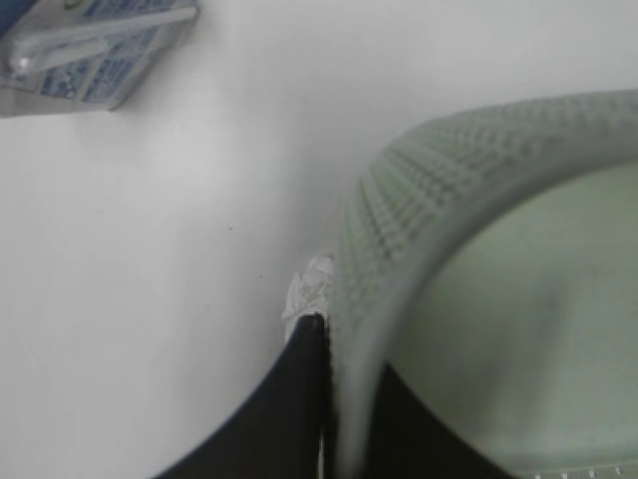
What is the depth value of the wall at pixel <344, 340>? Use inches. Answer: 4.0 in.
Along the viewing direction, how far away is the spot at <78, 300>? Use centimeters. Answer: 23.2 cm.
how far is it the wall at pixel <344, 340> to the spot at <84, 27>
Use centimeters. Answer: 11.3 cm.
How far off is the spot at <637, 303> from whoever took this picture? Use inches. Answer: 6.5 in.
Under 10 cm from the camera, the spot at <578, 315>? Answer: No.
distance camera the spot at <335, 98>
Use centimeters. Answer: 22.3 cm.
